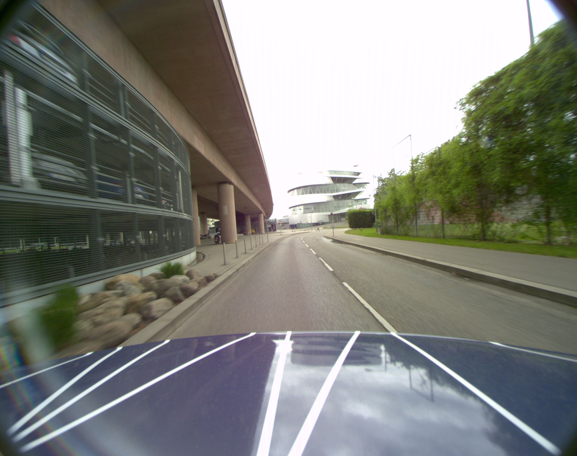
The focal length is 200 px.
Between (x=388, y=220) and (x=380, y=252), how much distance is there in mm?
10011

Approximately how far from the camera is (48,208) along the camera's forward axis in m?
4.07

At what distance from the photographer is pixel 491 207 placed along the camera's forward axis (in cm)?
995

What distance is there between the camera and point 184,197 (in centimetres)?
1042

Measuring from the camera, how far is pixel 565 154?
690cm

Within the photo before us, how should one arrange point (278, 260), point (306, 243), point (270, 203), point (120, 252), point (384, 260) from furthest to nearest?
point (270, 203), point (306, 243), point (278, 260), point (384, 260), point (120, 252)

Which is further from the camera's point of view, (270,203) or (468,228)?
(270,203)

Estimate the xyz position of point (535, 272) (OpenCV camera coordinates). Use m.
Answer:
(6.50, 1.11, 5.36)

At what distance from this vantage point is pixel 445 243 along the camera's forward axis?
11782mm

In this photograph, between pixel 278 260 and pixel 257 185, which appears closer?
pixel 278 260

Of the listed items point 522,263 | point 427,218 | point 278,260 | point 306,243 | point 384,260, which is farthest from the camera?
point 306,243

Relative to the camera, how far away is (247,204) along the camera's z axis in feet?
158

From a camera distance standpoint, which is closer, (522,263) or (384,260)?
(522,263)

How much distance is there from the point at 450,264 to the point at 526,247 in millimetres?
5376

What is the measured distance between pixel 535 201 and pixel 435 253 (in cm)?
429

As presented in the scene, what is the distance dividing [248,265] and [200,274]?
219 cm

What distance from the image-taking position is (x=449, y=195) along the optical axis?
476 inches

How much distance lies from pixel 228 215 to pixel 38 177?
21069 millimetres

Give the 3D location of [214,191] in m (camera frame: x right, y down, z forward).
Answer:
(-11.01, -5.73, 29.65)

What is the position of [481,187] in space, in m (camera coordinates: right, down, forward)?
(9.68, -2.17, 10.22)

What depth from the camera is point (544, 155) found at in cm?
769

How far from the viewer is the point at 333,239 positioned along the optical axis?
74.5 feet

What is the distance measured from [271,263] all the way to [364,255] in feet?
17.7
